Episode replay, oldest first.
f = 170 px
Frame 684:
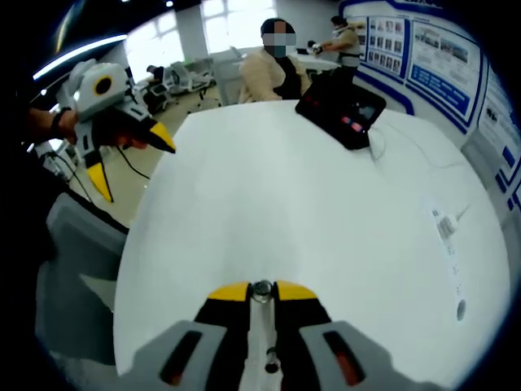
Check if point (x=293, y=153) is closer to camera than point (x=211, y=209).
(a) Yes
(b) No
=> b
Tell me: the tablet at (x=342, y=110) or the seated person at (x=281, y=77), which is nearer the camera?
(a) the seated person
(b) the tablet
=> b
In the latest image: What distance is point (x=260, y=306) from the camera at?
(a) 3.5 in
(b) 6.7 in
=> b
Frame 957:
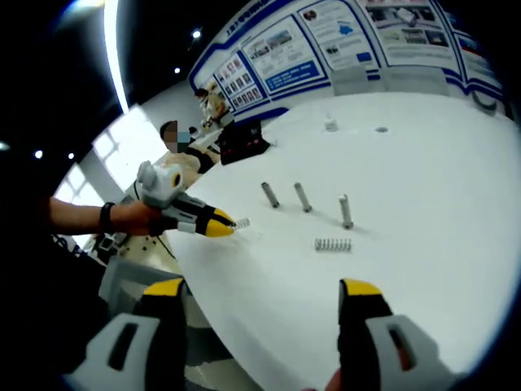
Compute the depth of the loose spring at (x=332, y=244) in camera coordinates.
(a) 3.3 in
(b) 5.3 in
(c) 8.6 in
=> c
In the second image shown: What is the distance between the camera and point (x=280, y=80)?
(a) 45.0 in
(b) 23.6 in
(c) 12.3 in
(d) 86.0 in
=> d
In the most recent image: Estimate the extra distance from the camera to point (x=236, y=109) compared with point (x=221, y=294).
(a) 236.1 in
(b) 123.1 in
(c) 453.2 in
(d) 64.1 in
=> b
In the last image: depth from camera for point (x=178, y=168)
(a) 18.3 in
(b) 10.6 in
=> b
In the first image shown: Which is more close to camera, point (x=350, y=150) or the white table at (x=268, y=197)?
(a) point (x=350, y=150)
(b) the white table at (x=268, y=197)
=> b
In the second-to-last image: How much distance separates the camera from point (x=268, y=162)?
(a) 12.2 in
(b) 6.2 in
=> a
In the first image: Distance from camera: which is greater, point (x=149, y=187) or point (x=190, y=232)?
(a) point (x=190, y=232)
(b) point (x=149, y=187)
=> b
